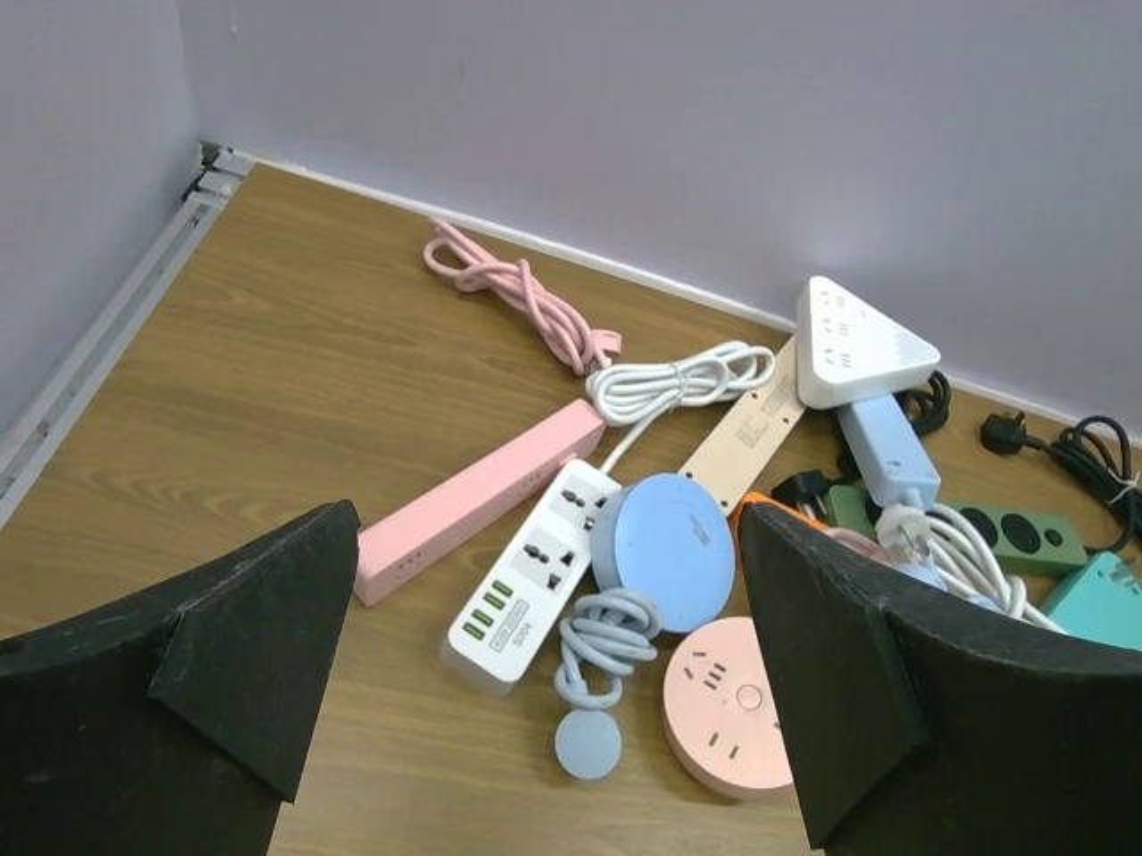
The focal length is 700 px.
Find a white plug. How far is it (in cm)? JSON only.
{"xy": [493, 641], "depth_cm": 39.5}
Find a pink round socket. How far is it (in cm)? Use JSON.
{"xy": [723, 732], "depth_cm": 39.7}
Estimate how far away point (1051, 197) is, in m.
0.553
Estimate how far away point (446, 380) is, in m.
0.523
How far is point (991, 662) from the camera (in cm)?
6.3
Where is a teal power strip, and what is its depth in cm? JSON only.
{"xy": [1096, 605], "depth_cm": 55.3}
